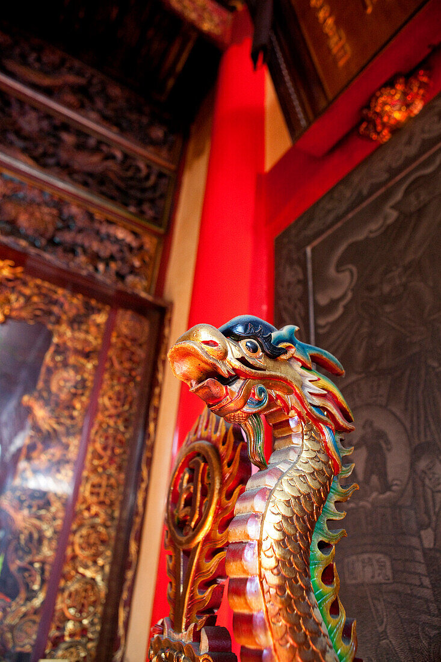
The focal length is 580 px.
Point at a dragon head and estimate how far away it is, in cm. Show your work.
Location: (258, 372)
Edges: (172, 346), (347, 405)
Apparent span = √((347 - 172)² + (405 - 346)²) = 185 px
Real span ≈ 20.2 cm
Depth = focal length × real span / apparent span = 580 × 20.2 / 185 = 63.3 cm
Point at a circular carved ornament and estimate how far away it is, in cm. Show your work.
Location: (193, 494)
Edges: (183, 548), (203, 441)
Apparent span = √((203 - 183)² + (548 - 441)²) = 109 px
Real span ≈ 13.7 cm
Depth = focal length × real span / apparent span = 580 × 13.7 / 109 = 72.9 cm
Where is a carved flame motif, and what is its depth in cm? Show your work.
Location: (201, 520)
Edges: (183, 631), (215, 418)
Apparent span = √((215 - 183)² + (631 - 418)²) = 215 px
Real span ≈ 25.7 cm
Depth = focal length × real span / apparent span = 580 × 25.7 / 215 = 69.3 cm
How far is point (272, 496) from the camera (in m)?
0.588
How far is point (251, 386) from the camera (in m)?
0.626
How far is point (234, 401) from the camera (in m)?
0.615
